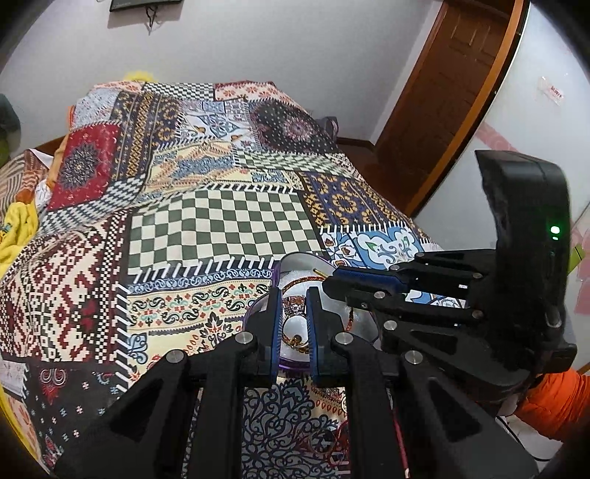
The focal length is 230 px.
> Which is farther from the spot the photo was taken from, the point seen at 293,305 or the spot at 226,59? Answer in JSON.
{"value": "spot at 226,59"}
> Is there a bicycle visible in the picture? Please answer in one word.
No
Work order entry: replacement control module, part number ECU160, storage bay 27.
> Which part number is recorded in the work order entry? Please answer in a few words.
ECU160
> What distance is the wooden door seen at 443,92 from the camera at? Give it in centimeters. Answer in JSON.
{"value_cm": 127.1}
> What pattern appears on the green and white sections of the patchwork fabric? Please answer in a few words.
A checkered pattern
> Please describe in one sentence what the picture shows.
A black robotic gripper is positioned over a white and purple container holding jewelry-like items, which rests on a surface covered with colorful patchwork fabric in a room.
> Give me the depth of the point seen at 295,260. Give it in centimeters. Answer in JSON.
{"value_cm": 19.2}
